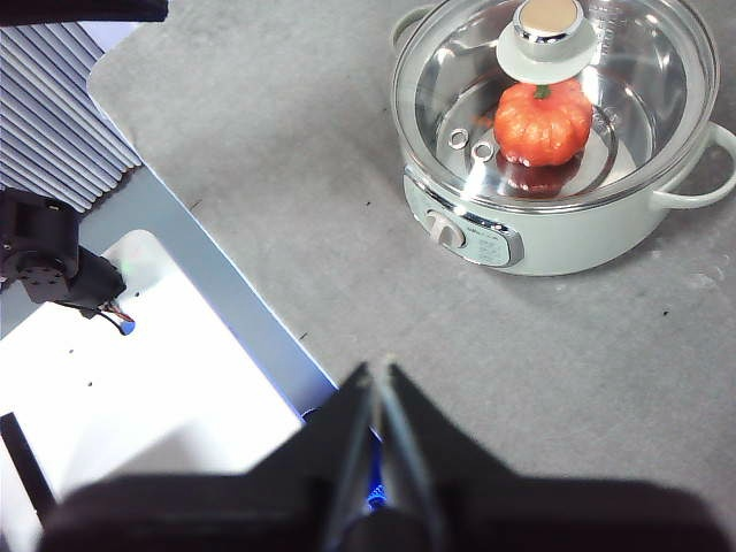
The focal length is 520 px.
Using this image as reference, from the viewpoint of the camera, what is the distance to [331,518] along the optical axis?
0.072 metres

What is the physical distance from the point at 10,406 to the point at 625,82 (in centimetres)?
69.7

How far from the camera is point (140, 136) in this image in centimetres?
67.7

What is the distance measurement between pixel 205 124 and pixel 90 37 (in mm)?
917

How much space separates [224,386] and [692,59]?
0.490 meters

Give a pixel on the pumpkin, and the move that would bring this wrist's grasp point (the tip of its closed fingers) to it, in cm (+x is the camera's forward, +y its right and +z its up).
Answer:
[543,121], offset (29.4, 13.7, 15.2)

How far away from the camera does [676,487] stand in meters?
0.397

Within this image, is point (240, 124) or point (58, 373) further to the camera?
point (240, 124)

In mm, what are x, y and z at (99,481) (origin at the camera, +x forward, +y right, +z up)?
(509, -271, -203)

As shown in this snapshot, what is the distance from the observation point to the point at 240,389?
20.15 inches

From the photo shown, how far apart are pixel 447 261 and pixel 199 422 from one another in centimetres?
29.0

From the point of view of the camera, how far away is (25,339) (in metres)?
0.592

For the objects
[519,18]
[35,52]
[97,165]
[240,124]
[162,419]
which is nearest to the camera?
[519,18]

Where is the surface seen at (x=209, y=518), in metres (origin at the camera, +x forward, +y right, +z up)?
(0.052, -0.017, -0.024)

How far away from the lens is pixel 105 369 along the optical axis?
553 mm

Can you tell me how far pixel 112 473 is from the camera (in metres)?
0.508

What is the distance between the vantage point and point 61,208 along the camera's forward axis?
19.25 inches

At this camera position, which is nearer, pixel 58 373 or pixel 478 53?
pixel 478 53
